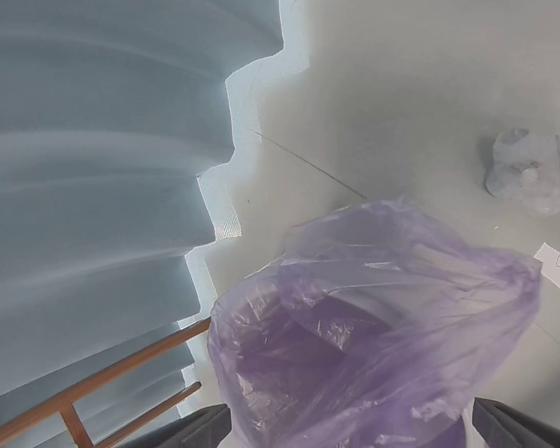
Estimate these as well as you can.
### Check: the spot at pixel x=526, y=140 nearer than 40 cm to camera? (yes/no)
yes

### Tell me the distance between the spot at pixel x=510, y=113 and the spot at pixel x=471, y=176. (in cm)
9.5

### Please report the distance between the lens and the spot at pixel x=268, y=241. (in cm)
48.9

